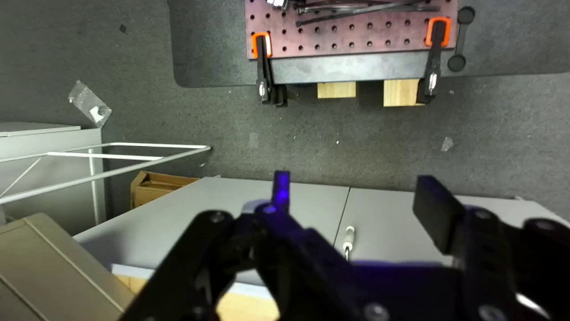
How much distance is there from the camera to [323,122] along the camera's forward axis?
3.993ft

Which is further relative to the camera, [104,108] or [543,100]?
[104,108]

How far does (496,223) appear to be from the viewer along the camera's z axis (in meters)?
0.12

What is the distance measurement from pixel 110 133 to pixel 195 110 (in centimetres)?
46.2

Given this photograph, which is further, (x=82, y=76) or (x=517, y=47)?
(x=82, y=76)

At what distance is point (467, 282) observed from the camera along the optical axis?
79mm

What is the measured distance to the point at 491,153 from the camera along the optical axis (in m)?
1.08

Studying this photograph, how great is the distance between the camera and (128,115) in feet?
4.80

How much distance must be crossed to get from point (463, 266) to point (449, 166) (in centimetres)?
114.9

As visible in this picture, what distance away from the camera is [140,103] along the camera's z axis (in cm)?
143.7

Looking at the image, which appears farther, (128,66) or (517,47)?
(128,66)

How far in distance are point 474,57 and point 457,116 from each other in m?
0.73

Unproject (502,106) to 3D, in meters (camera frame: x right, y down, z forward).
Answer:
(0.691, -0.174, 1.055)

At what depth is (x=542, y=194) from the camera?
106.0 centimetres

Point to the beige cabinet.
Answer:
(49, 262)

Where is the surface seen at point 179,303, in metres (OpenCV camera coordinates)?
(-0.026, 0.034, 0.078)

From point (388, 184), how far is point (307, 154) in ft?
1.04

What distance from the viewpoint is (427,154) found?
3.724 ft
